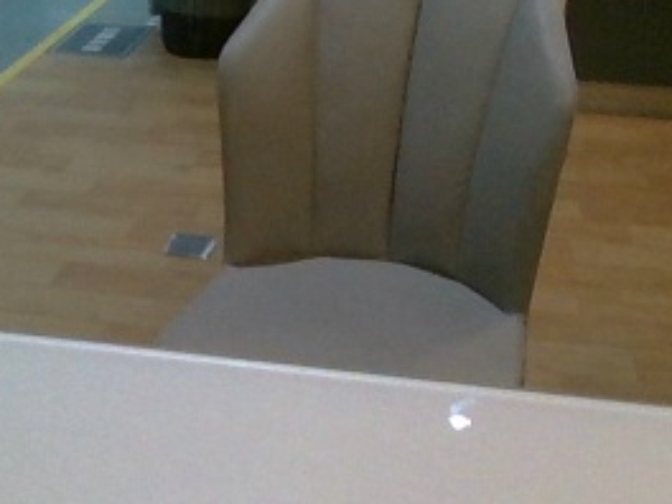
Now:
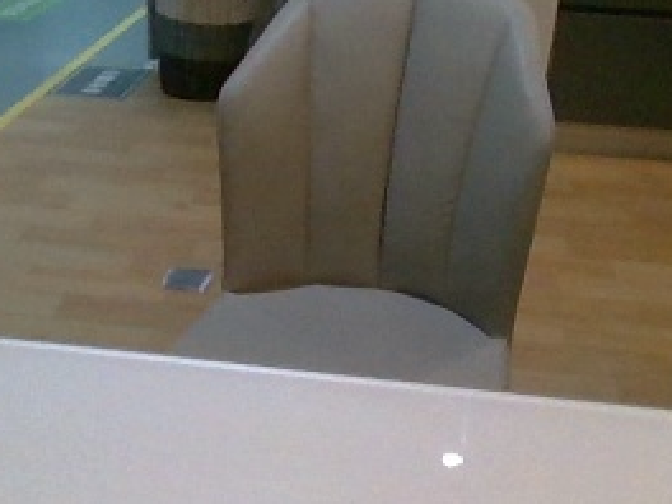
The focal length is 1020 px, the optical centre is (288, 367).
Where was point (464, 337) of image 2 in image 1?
[478, 313]
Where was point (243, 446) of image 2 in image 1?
[241, 454]
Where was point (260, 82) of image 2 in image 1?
[263, 43]
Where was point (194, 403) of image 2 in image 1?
[188, 403]
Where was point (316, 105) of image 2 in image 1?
[323, 67]
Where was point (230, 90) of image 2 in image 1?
[231, 52]
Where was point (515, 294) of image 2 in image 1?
[533, 268]
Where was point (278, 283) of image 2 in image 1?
[283, 256]
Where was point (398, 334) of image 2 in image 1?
[408, 311]
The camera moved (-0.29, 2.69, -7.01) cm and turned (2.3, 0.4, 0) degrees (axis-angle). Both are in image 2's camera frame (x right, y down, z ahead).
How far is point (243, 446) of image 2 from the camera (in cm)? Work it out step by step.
Same point in image 1: (241, 454)
Lens distortion: small
Without the rotation = (241, 454) rotated by (-2.3, -0.4, 0) degrees = (234, 495)
Shift in y = 495 - 446 = 49 px
Pixels from centre = 495 - 367 = 128 px
Depth = (focal length · move down - pixels from centre · move ahead) / shift = (1020 · 2.69 - 128 · (-7.01)) / 49 = (2743.8 - (-897.28)) / 49 = 3641.08 / 49 = 74.3 cm
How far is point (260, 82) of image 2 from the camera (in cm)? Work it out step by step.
Same point in image 1: (263, 43)
Lens distortion: small
Without the rotation = (263, 43) rotated by (-2.3, -0.4, 0) degrees = (256, 87)
Shift in y = 87 - 82 = 5 px, too small to triangulate
Depth by eye ≈ 145.0 cm
